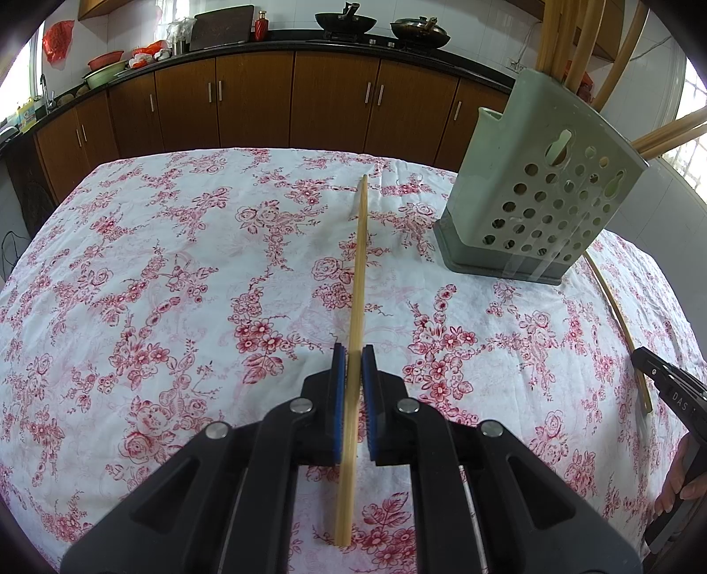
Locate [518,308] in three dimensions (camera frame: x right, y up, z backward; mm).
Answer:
(121, -15, -170)

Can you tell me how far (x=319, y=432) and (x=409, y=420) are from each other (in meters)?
0.025

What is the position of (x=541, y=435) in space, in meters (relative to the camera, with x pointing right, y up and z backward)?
(0.110, -0.086, -0.111)

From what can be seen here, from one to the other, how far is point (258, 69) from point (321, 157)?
3.702 ft

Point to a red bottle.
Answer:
(261,24)

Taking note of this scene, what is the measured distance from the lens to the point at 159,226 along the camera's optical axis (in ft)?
0.563

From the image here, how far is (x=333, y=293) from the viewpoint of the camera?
15.6cm

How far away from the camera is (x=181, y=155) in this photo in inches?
9.86

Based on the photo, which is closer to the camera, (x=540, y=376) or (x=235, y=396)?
(x=235, y=396)

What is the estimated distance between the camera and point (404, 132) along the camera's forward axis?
1.164m

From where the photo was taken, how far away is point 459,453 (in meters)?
0.060

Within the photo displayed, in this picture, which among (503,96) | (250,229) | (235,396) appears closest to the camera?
(235,396)

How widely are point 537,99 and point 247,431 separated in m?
0.179

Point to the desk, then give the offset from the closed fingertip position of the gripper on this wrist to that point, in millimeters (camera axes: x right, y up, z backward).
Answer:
(132, 274), offset (-149, 44, -9)

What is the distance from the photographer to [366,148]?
124.2cm

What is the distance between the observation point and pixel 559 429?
113 mm

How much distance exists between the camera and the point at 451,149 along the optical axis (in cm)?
121.8

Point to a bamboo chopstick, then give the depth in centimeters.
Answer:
(359, 264), 16.3 centimeters

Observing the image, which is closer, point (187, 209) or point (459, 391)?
point (459, 391)

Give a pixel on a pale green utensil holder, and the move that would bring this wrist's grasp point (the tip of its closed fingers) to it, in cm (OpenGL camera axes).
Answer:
(543, 189), offset (11.6, 9.4, 0.4)

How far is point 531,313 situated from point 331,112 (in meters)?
1.273
